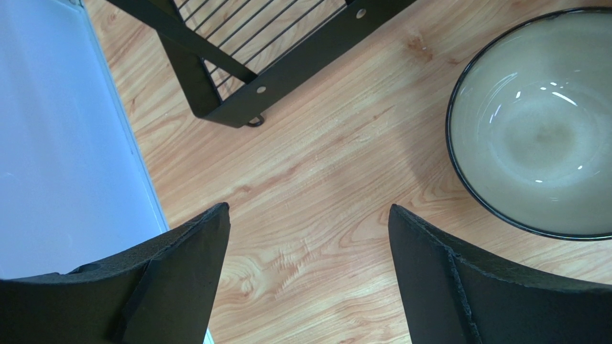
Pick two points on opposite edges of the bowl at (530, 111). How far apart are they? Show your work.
True size ≈ 12.1 cm
Edge pixels: (529, 20), (529, 231)
Size in pixels = 231 − 20 = 211 px
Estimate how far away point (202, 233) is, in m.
0.11
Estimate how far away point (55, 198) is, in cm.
33.1
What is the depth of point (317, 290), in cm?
29.3
